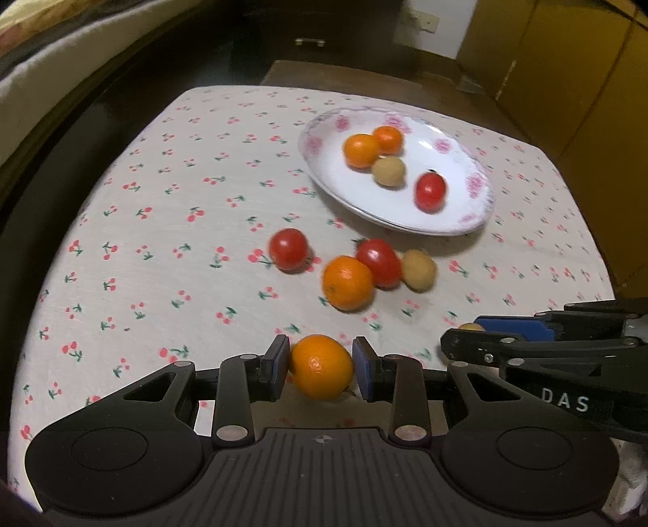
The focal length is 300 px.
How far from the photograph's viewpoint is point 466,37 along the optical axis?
3.234ft

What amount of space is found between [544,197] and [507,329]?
0.286 metres

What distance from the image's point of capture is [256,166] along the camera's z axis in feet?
0.890

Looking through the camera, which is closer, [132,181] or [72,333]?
[72,333]

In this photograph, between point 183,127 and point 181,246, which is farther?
point 183,127

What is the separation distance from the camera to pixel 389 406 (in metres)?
0.177

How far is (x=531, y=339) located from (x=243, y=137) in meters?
0.320

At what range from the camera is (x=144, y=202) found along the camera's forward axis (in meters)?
0.228

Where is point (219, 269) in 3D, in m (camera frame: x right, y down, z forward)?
(-0.075, -0.003, 0.209)

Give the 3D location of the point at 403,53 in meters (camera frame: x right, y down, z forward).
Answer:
(0.383, -1.058, 1.135)

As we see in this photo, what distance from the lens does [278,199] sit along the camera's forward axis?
0.823 feet

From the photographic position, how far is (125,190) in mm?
232

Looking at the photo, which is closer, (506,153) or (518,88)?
(506,153)

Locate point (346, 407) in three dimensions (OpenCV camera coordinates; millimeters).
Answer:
(14, 82, 174)

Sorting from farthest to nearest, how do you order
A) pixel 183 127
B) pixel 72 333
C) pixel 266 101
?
pixel 266 101
pixel 183 127
pixel 72 333

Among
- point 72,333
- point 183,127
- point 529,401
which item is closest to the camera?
point 529,401

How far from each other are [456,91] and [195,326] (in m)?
1.499

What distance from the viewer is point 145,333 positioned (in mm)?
175

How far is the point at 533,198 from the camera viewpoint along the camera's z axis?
319 millimetres

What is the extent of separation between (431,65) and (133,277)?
158.4 centimetres

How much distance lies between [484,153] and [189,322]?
0.406m

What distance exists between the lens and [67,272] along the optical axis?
7.11 inches

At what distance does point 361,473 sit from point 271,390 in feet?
0.205
